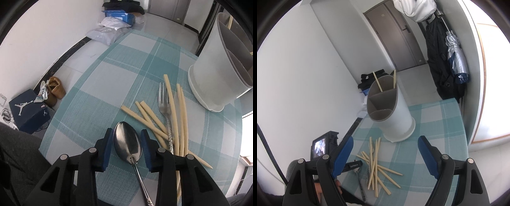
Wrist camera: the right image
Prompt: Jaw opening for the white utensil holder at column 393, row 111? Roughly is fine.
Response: About 11 cm

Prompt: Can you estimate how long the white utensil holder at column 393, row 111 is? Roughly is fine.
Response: About 20 cm

